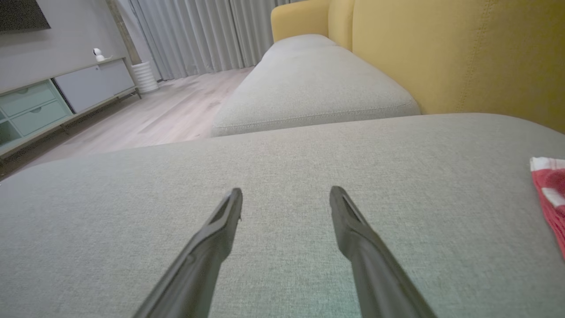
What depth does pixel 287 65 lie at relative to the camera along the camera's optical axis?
0.910 m

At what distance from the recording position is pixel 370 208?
0.641ft

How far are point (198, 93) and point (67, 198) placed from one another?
2427mm

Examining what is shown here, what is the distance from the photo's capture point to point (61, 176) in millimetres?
363

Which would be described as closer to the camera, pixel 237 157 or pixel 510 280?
pixel 510 280

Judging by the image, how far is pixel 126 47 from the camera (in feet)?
9.035

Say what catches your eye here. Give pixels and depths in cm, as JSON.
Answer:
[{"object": "yellow backrest", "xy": [464, 58], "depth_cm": 41.1}]

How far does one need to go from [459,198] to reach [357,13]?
1.330 m

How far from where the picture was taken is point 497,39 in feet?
1.187

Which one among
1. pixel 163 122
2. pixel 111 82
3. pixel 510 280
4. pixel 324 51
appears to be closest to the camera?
pixel 510 280

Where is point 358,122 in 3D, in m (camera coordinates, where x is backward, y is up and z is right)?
(-0.379, 0.095, 0.132)

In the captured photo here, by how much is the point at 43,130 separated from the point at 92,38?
1.416 m

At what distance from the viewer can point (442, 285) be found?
0.139 metres

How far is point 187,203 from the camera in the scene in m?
0.233

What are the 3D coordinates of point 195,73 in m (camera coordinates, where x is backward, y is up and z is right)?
(-3.567, 1.708, -1.440)

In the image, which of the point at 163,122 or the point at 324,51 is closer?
the point at 324,51

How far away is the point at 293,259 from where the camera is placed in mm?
166

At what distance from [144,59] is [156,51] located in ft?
0.984
